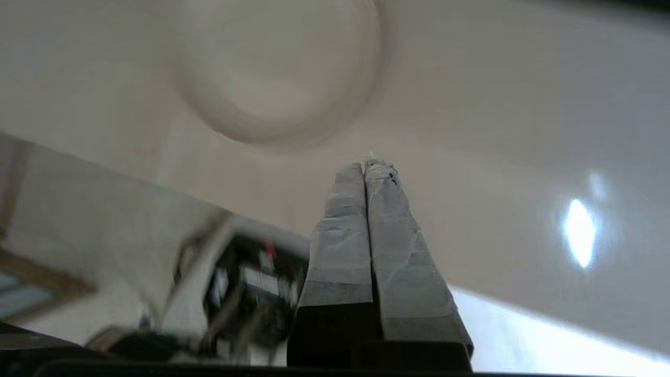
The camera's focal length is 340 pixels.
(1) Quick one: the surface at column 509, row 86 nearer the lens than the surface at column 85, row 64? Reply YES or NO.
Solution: YES.
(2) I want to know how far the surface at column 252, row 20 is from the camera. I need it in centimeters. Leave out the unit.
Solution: 33.0
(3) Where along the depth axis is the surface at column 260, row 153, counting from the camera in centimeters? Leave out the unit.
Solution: 33.4
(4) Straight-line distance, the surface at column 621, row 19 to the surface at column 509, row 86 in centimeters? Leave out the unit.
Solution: 10.5
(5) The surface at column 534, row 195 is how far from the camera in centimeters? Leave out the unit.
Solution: 30.3
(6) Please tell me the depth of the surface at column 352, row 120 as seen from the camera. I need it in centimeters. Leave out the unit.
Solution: 32.2
